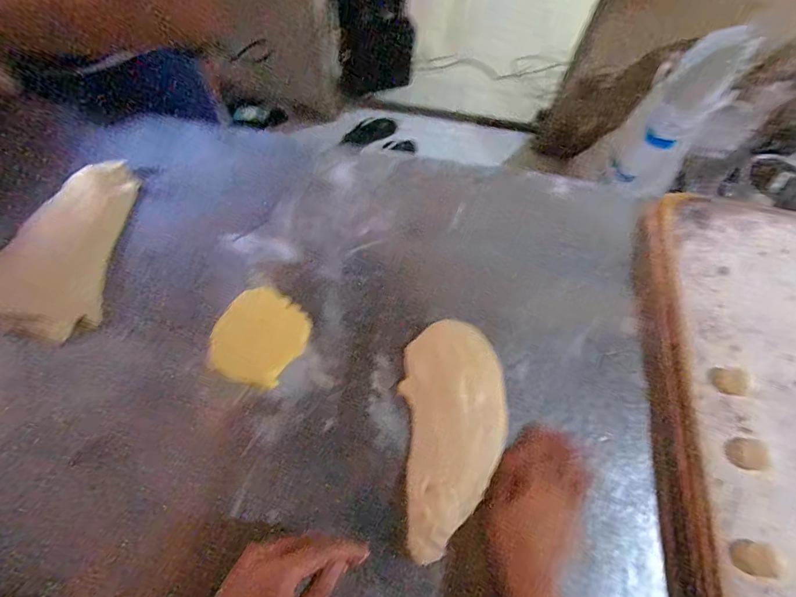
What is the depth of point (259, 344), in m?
0.53
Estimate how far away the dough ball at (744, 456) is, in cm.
46.1
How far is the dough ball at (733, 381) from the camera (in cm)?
49.3
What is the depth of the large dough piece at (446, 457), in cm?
49.4
